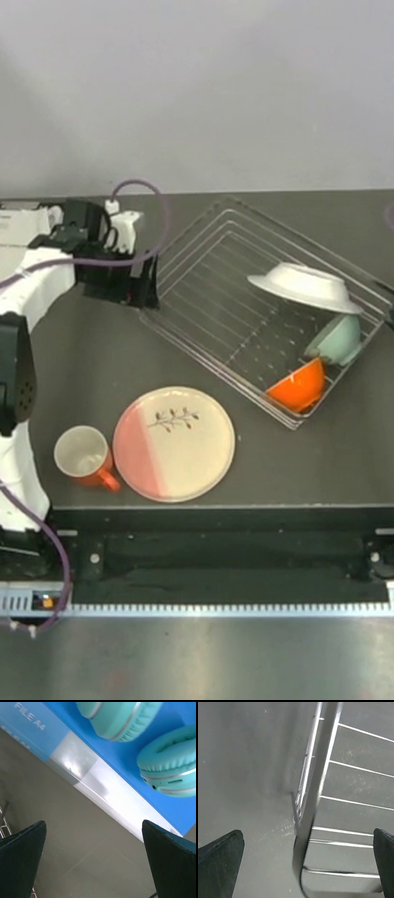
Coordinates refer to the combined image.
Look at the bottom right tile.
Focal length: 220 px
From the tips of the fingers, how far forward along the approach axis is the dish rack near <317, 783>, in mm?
~71 mm
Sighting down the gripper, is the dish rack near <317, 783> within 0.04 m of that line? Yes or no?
yes
